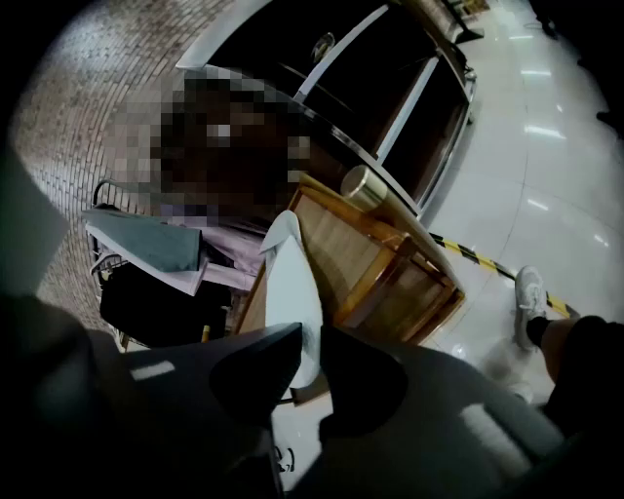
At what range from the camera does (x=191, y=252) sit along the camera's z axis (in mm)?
316

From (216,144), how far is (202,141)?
0.04 meters

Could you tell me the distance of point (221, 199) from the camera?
0.36 m

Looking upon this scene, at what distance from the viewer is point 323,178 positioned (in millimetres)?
387

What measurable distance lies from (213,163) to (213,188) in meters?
0.07

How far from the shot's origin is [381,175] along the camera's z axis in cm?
40.4

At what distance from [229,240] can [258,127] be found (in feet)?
1.11

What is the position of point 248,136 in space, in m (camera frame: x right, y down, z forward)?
(-0.145, -0.248, 0.264)

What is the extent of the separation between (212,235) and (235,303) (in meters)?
0.40

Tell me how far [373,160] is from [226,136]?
392mm

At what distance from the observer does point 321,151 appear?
0.34m

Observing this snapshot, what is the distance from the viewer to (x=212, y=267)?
0.48 metres

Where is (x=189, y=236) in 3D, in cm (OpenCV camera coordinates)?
(-32.2, -3.3, 31.6)

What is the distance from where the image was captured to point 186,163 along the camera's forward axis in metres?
0.27

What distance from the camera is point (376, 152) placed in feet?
1.33

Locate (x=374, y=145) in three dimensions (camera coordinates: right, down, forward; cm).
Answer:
(20.4, -34.6, 41.2)

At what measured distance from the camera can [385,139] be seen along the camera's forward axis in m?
0.39
